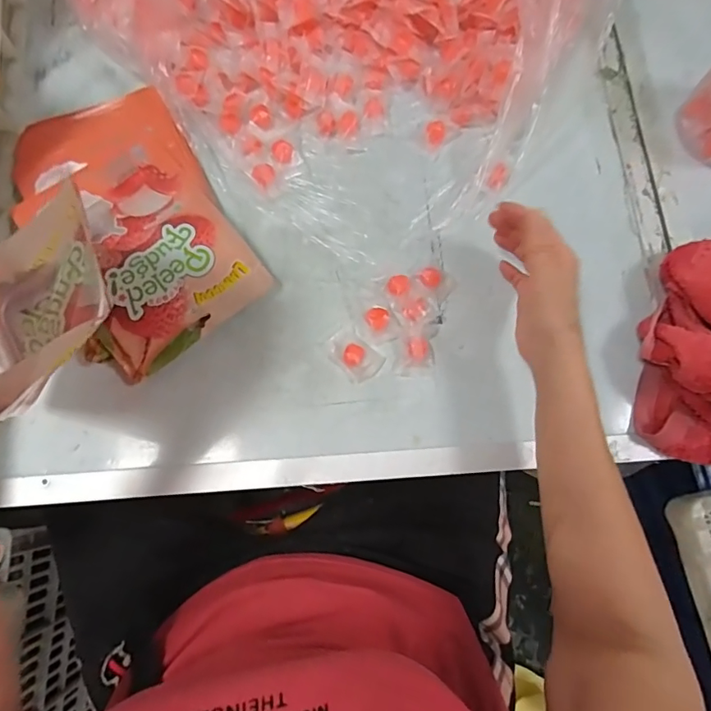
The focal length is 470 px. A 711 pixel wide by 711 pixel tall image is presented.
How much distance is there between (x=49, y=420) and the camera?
16.48 inches

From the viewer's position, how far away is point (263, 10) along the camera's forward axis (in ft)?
1.593

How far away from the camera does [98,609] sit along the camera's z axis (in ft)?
1.521

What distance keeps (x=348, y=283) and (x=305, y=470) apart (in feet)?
0.602

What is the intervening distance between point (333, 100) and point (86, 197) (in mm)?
267

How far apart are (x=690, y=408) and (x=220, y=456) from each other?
0.422 meters

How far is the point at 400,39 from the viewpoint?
0.492m

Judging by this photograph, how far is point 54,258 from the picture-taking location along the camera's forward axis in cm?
26.7

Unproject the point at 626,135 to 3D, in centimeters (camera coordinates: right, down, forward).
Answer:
(29.3, -23.8, 50.6)

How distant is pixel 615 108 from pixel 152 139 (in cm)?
49.5

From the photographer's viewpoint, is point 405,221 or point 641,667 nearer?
point 641,667

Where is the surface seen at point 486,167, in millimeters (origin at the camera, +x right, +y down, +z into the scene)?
(131, -189, 469)

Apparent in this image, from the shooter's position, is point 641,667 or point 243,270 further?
point 243,270

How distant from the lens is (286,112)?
19.82 inches

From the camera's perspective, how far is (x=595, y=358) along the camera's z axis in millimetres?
456

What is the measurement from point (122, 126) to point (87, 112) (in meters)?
0.049

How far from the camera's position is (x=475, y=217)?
1.564ft

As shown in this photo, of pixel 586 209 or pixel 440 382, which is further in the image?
pixel 586 209

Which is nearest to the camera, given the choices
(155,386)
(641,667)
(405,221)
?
(641,667)

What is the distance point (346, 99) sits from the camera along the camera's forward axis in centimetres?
50.4

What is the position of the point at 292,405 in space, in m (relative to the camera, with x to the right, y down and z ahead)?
(-0.058, 0.047, 0.434)

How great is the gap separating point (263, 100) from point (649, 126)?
1.358 ft

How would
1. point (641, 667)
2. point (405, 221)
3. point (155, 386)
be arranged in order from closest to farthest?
point (641, 667)
point (155, 386)
point (405, 221)
